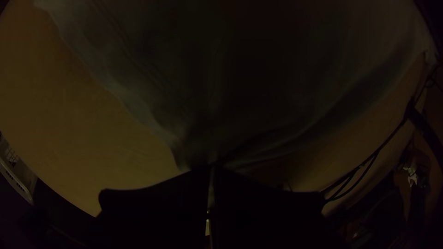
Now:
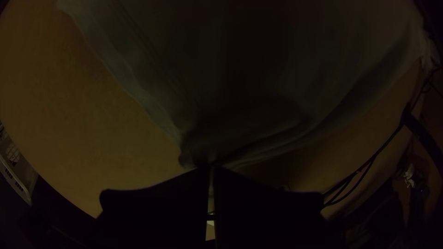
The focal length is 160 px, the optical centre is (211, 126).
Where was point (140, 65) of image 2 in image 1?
[112, 55]
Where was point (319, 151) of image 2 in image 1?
[321, 146]
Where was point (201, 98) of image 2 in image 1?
[182, 89]
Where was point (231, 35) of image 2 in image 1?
[214, 13]
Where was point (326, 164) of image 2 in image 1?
[329, 159]
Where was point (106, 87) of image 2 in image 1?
[84, 83]
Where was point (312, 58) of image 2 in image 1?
[315, 40]
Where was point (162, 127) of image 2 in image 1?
[143, 122]
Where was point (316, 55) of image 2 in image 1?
[319, 37]
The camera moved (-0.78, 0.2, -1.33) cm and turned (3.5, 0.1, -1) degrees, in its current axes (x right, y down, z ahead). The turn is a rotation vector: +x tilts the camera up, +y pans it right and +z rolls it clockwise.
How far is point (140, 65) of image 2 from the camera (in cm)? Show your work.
Same point in image 1: (112, 55)
Lens distortion: too large to triangulate
Estimated depth ≈ 7.2 cm
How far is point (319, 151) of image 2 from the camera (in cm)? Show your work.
Same point in image 1: (321, 146)
Lens distortion: too large to triangulate
Estimated depth ≈ 12.8 cm
